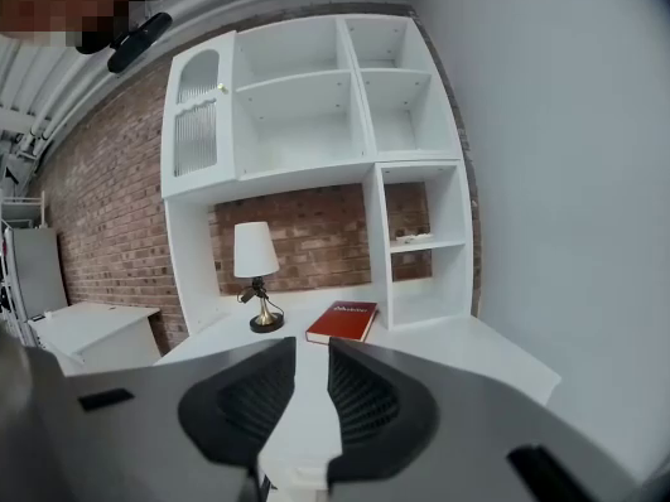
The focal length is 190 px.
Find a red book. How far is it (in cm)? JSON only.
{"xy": [343, 323], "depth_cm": 57.3}
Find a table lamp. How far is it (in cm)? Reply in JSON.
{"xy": [255, 262], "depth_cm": 59.6}
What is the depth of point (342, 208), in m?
0.829
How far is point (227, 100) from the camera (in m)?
0.503
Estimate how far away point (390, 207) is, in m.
0.812
